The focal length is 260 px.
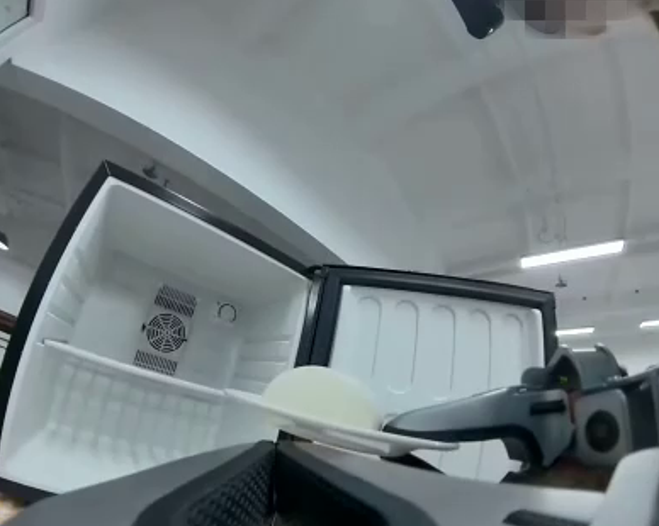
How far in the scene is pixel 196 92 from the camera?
4.516 feet

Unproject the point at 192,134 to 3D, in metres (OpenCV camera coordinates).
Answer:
(-0.726, -0.768, 1.301)

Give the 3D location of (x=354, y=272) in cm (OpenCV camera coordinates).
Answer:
(4.2, 1.5, 44.3)

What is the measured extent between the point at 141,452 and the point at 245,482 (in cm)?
48.1

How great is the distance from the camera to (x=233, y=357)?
51.8cm

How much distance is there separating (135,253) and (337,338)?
1.375ft

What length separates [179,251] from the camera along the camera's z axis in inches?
16.30

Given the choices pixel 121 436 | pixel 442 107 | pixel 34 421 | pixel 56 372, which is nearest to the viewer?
pixel 34 421

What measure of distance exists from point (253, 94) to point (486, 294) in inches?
73.40

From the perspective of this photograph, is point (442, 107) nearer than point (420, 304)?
No

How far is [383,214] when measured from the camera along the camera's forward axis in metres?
2.55

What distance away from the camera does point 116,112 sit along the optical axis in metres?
1.01

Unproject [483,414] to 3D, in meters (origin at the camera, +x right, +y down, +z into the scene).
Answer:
(0.094, 0.081, 0.128)

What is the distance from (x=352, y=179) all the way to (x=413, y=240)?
3.601 feet

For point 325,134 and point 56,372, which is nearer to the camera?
point 56,372

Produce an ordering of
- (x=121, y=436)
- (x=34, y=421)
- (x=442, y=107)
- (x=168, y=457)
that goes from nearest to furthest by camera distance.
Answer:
1. (x=34, y=421)
2. (x=121, y=436)
3. (x=168, y=457)
4. (x=442, y=107)

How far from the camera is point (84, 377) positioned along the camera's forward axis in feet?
0.96

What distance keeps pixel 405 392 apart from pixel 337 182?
1977mm

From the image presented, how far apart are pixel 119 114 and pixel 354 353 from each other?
1.58m

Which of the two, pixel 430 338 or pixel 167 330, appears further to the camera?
pixel 167 330

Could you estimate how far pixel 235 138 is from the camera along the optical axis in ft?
4.97

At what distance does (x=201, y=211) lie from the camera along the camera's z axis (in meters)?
0.36

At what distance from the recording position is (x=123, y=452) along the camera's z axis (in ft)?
0.92
